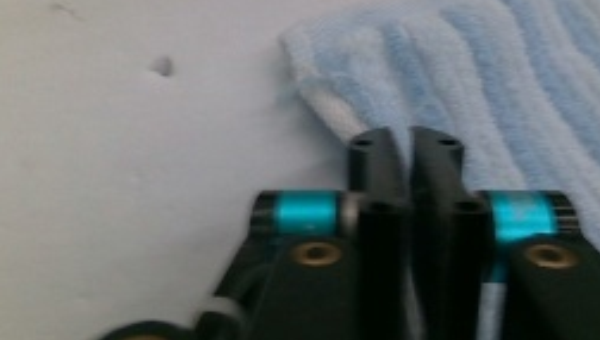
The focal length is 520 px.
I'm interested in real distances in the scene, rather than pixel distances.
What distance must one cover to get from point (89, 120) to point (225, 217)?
0.131ft

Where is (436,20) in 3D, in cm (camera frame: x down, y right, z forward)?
(-4.2, 3.9, 14.1)

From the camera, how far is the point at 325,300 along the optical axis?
0.062m

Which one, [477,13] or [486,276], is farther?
[477,13]

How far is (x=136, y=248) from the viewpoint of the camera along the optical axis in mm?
107

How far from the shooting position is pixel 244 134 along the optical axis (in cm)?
12.0

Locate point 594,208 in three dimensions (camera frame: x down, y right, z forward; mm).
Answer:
(9, 68, 113)

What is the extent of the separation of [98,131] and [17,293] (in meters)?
0.037

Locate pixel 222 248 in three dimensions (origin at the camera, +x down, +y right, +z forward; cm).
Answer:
(1.6, -1.5, 10.7)

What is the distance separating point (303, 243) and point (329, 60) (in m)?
0.071

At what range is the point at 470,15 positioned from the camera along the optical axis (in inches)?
5.59

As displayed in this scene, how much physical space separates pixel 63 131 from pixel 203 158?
0.032 metres

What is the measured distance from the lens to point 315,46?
0.441 ft

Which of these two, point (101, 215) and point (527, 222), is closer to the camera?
point (527, 222)

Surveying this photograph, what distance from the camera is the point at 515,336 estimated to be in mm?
67

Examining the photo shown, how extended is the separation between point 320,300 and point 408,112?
67 millimetres

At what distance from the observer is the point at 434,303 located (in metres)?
0.079

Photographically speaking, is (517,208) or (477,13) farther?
(477,13)

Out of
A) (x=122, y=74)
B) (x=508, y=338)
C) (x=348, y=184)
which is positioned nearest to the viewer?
(x=508, y=338)

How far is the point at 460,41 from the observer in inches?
5.38

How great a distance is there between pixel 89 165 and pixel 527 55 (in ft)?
0.371

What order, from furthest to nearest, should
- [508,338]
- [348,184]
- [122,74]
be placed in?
1. [122,74]
2. [348,184]
3. [508,338]

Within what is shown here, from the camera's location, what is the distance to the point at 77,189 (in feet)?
0.371
